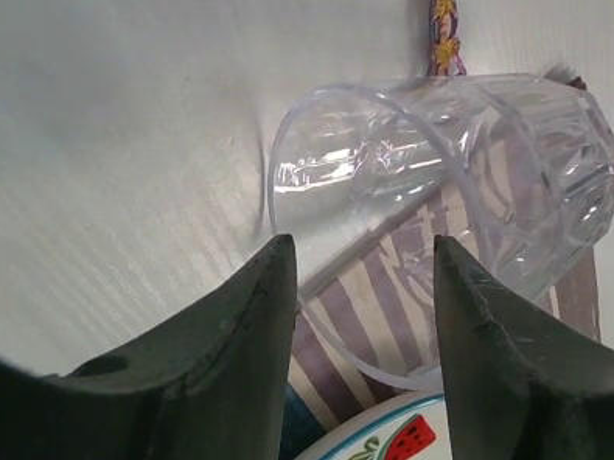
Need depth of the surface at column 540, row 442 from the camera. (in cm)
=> 5.6 cm
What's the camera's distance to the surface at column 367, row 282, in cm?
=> 22.9 cm
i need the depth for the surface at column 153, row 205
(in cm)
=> 17.0 cm
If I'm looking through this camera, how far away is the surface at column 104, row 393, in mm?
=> 46 mm
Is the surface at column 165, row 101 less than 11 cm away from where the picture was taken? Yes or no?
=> No
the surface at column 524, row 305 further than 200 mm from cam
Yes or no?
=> No
